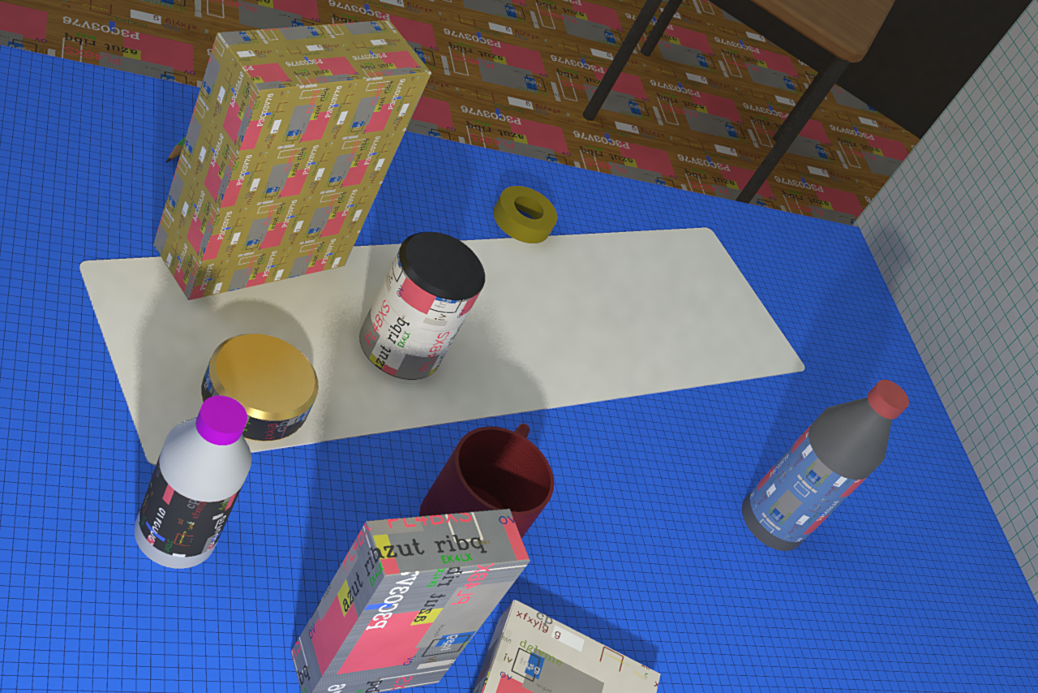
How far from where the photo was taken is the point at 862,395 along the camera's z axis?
53.15 inches

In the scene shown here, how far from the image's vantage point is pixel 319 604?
2.791 feet

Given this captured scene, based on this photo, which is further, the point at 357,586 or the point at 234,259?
the point at 234,259

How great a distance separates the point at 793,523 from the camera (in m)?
1.13

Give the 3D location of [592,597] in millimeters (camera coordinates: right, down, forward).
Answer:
(58, 198, 1034)

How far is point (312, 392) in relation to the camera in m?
1.01

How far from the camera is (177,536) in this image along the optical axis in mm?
876

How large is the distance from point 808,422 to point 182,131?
2.152 ft

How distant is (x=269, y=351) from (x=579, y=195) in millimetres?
473

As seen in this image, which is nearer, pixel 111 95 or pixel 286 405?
pixel 286 405

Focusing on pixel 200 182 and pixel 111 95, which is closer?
pixel 200 182

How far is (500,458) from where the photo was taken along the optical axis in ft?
3.37

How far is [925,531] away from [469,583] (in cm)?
60.5

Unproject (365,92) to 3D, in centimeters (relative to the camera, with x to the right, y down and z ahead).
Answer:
(-11.6, -19.1, 98.7)

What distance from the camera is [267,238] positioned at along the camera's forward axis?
106.1 centimetres

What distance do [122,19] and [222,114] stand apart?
1628mm

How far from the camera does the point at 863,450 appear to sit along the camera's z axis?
1063mm
